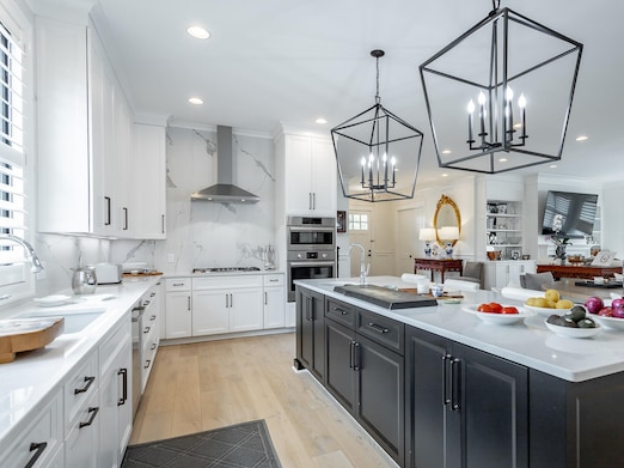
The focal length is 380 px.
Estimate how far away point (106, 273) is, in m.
3.311
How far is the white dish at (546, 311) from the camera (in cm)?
172.9
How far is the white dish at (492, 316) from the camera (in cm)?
162.8
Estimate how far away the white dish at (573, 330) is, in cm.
139.8
